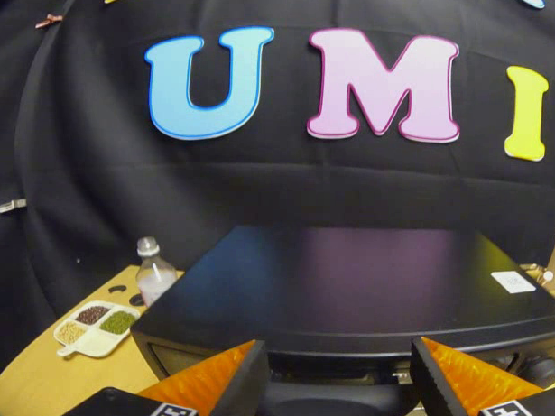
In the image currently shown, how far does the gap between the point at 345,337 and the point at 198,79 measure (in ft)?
2.17

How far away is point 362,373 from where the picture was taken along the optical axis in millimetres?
139

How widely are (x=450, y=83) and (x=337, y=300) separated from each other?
0.66 meters

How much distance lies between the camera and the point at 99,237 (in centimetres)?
70.6

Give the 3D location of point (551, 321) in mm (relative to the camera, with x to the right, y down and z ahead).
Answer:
(181, 89, 120)

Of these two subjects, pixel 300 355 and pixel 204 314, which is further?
pixel 204 314

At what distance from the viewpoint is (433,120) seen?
1.909 ft

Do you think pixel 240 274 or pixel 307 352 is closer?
pixel 307 352

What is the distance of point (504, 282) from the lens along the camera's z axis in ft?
0.59

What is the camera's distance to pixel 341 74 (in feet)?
1.92

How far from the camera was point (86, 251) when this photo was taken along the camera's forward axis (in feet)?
2.35

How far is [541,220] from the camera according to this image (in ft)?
1.95

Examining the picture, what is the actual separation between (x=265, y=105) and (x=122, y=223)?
483 millimetres

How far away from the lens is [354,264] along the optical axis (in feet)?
0.80

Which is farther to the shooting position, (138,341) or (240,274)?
(240,274)

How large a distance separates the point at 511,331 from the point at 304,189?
0.55m

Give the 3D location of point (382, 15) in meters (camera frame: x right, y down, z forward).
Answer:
(0.213, -0.537, 0.530)

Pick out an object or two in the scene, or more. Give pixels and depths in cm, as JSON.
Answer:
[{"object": "knob", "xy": [540, 371], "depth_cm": 10.9}, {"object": "bottle", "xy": [154, 272], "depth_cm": 33.9}, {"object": "oven", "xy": [348, 285], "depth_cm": 21.1}]
